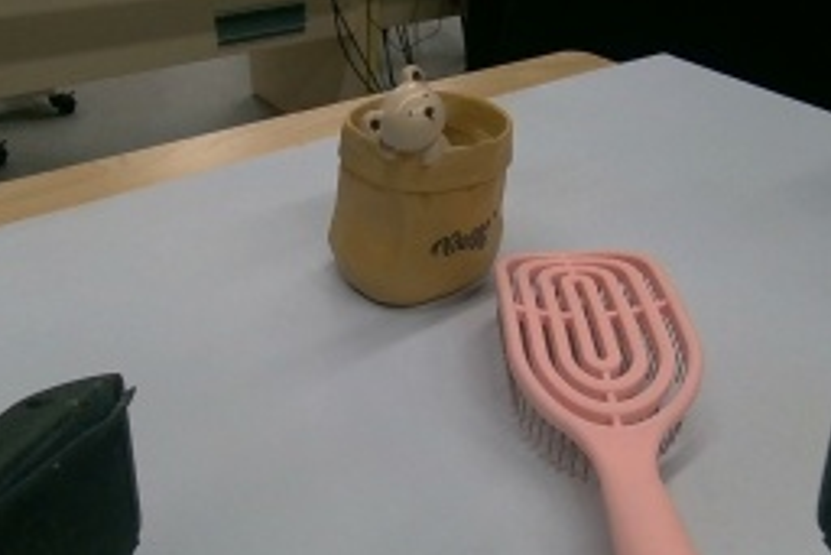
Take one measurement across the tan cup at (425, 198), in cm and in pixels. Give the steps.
Physical size ~ 7.6 cm
Endpoints: (337, 188), (502, 208)
Apparent size = sqrt((502 - 337)**2 + (208 - 188)**2) = 166 px
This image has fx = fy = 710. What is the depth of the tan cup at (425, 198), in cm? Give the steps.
Distance = focal length * physical size / apparent size = 710 * 7.6 / 166 = 32.5 cm
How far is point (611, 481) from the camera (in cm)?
23.1
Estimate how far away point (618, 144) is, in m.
0.496
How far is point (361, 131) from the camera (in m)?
0.316
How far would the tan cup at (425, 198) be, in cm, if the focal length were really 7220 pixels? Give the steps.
Distance = focal length * physical size / apparent size = 7220 * 7.6 / 166 = 330.6 cm
